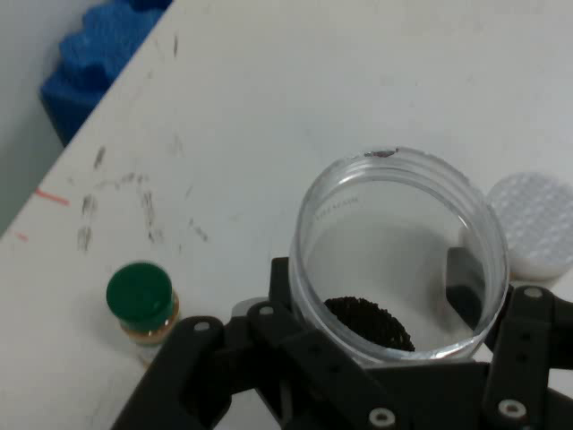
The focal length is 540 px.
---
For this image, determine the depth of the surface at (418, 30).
Along the camera's viewing axis, the surface at (418, 30) is 58.1 cm out.
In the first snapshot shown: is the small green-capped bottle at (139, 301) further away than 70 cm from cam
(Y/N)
N
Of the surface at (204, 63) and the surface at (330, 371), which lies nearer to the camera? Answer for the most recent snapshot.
Between the surface at (330, 371) and the surface at (204, 63), the nearer to the camera turns out to be the surface at (330, 371).
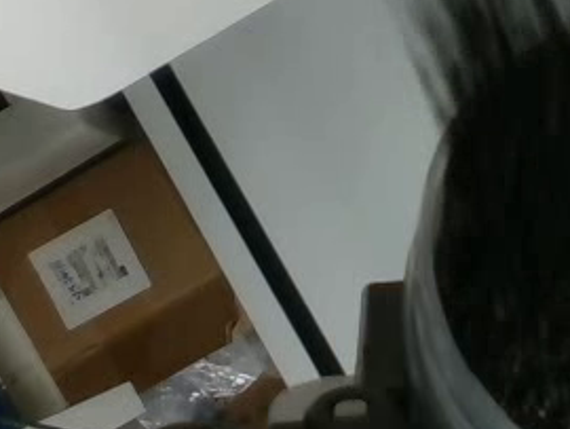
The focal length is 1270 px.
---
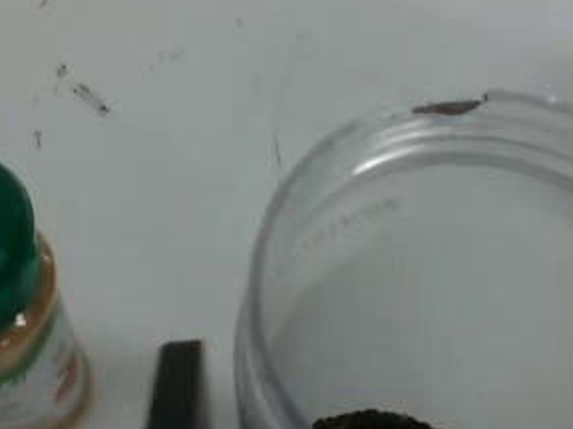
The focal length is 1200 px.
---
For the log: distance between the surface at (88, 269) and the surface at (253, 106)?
The surface at (88, 269) and the surface at (253, 106) sit about 7.3 cm from each other.
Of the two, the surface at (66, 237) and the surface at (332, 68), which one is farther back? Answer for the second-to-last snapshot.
Of the surface at (66, 237) and the surface at (332, 68), the one with the larger depth is the surface at (66, 237).
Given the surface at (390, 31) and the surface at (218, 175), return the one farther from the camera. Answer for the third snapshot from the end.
Checking the surface at (390, 31) against the surface at (218, 175), the farther from the camera turns out to be the surface at (390, 31).
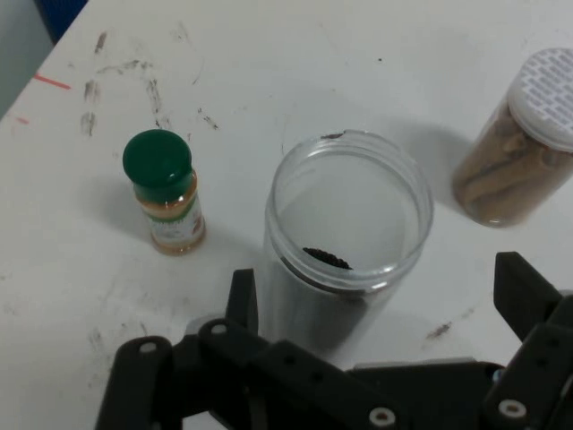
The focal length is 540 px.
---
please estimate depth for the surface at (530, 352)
Judging by eye, the surface at (530, 352) is 11.2 cm from the camera.
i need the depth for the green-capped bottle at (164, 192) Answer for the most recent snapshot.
The green-capped bottle at (164, 192) is at a depth of 29.6 cm.
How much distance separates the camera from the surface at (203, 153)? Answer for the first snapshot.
The estimated depth of the surface at (203, 153) from the camera is 48.8 cm.
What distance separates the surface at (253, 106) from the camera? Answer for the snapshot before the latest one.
The picture puts the surface at (253, 106) at a depth of 37.2 cm.
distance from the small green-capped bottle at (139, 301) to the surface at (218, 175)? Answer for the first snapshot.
A string stretched from the small green-capped bottle at (139, 301) to the surface at (218, 175) would measure 19.0 cm.
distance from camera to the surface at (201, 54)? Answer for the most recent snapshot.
The surface at (201, 54) appears at a camera distance of 45.6 cm.
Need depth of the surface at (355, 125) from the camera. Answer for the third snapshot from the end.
Judging by eye, the surface at (355, 125) is 118.8 cm from the camera.
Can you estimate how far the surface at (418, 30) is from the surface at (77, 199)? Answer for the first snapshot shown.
The vector from the surface at (77, 199) to the surface at (418, 30) has a length of 38.6 cm.
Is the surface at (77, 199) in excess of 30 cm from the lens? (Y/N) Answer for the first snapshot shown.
Y
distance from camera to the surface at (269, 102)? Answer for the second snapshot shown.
The surface at (269, 102) has a depth from the camera of 121.2 cm.
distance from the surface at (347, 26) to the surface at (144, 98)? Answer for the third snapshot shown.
From the surface at (347, 26) to the surface at (144, 98) it is 7.0 cm.
